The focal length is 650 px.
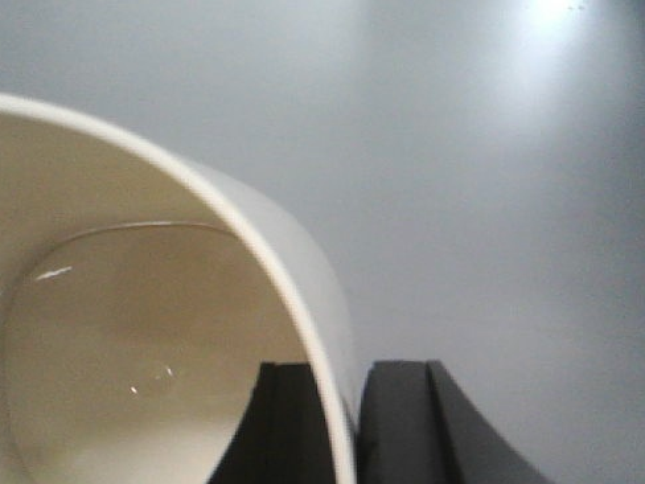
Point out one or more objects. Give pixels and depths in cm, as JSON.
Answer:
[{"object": "white bin", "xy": [114, 373], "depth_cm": 17.7}, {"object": "grey floor", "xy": [496, 134], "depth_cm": 161.0}]

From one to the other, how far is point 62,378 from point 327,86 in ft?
5.354

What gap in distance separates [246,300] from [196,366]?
0.075ft

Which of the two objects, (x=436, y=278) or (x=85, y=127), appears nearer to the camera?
(x=85, y=127)

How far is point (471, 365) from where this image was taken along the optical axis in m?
1.187

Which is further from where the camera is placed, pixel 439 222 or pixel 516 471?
pixel 439 222

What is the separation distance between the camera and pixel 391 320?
125.3 cm

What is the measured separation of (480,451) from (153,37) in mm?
1967

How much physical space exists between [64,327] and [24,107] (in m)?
0.077

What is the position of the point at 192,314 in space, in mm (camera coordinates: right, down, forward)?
(-34, 19, 173)

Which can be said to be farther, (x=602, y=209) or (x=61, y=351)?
(x=602, y=209)

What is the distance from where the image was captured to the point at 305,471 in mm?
87

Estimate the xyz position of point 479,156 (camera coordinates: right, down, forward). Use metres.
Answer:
(0.378, -0.207, 1.553)

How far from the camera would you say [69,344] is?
176mm

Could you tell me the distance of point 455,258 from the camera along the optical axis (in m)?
1.351

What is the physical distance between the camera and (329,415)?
0.091 metres

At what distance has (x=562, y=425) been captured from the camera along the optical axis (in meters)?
1.110

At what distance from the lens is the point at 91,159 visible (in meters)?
0.134
